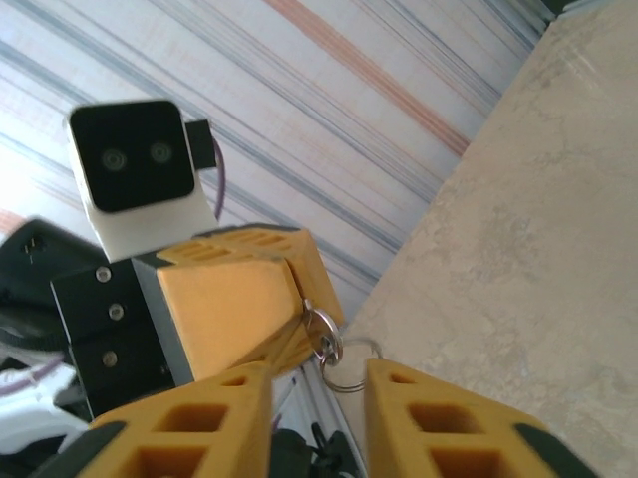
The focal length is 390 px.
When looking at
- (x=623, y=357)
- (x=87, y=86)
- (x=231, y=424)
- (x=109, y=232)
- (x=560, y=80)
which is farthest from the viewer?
(x=87, y=86)

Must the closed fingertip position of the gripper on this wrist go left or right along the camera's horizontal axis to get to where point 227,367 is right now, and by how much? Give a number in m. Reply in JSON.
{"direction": "left", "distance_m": 0.023}

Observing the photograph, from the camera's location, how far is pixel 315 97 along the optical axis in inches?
26.05

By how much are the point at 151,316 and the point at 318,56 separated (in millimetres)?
607

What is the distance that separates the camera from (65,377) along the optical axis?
0.296 m

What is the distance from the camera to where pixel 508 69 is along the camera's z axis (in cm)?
71.7

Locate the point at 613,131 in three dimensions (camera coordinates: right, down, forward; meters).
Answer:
(0.328, -0.116, 0.430)

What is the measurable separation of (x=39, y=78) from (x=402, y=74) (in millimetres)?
572

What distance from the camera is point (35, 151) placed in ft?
1.957

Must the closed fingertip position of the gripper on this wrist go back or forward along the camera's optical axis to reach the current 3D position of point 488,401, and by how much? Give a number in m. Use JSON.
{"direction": "back", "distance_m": 0.022}

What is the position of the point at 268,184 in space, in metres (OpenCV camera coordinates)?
(-0.083, -0.090, 0.679)

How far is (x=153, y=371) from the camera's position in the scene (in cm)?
14.8

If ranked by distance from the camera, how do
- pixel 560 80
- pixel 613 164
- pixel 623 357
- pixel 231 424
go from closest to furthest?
pixel 231 424 → pixel 623 357 → pixel 613 164 → pixel 560 80

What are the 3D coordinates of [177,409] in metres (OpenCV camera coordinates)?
(-0.025, 0.032, 0.072)

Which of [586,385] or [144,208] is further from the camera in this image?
[586,385]

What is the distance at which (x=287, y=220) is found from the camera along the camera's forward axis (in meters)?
0.702

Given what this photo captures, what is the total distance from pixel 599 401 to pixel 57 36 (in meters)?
0.782

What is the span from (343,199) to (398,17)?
0.321 metres

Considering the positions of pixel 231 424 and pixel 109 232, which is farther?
pixel 109 232

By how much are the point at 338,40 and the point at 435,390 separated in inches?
26.49

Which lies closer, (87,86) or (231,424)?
(231,424)

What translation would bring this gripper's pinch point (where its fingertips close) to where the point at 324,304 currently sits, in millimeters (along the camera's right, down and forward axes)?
(1, -16, 8)

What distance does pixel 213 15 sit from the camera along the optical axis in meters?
0.601

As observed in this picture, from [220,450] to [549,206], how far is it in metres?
0.491

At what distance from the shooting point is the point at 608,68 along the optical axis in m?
0.487

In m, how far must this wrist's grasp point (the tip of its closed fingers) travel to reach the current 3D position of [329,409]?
0.573

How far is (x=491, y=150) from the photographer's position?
1.990ft
